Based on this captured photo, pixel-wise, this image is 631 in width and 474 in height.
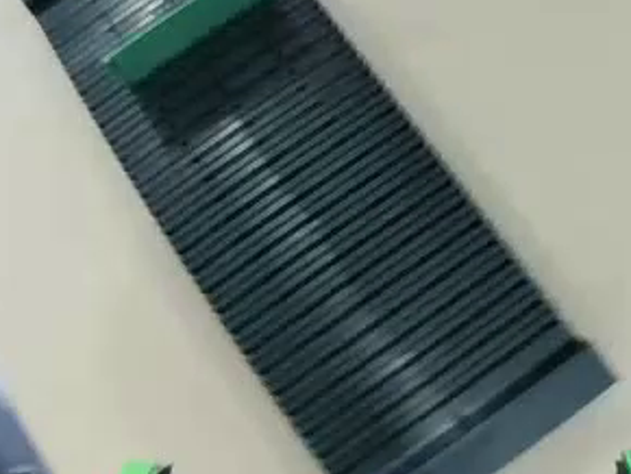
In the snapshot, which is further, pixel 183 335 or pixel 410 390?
pixel 183 335

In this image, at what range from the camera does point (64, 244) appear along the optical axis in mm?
538

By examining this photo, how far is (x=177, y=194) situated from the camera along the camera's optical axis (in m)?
0.520

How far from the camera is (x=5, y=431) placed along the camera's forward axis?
142.9cm

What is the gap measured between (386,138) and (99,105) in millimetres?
205

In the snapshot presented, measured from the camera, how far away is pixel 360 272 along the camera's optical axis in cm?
49.2

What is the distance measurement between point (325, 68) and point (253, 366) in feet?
0.666

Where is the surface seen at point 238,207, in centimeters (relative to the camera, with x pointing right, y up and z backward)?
(-5.1, 1.9, -51.2)

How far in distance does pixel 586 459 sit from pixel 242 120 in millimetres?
317

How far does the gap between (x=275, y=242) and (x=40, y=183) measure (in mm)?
185

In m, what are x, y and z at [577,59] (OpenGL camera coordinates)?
(0.183, 0.127, -0.528)

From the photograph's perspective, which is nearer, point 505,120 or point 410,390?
point 410,390

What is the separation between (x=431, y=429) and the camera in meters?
0.462

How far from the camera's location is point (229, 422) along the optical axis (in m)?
0.497

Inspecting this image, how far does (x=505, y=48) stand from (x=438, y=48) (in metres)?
0.048

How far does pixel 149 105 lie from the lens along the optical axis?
537 mm

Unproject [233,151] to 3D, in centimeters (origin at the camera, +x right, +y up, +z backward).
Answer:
(-5.5, 5.7, -52.2)

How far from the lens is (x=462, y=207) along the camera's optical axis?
0.492 metres

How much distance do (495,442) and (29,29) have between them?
45.7cm

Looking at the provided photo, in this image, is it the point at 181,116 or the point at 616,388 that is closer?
the point at 616,388

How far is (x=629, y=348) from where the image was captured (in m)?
0.480
